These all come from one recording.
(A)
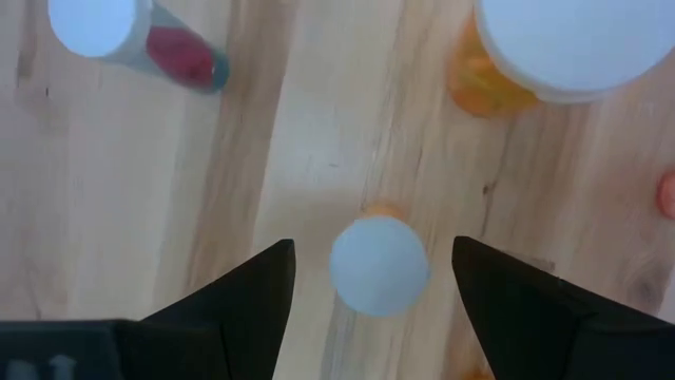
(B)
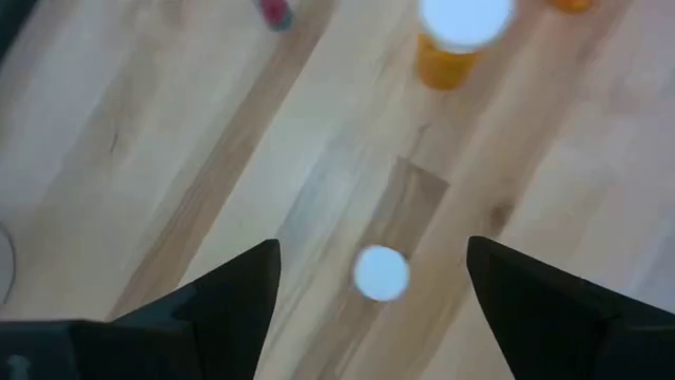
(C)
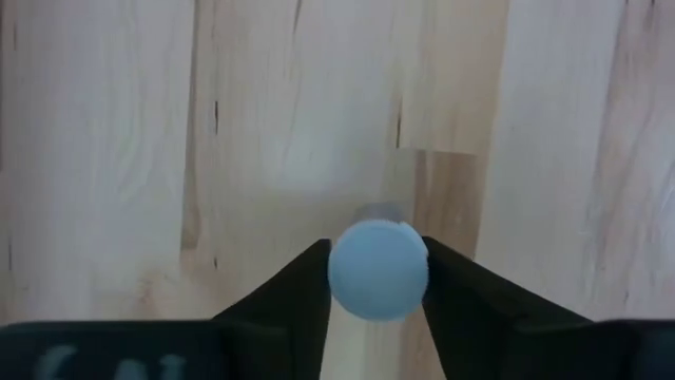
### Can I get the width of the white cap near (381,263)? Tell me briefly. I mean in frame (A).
Looks like 0.027 m.

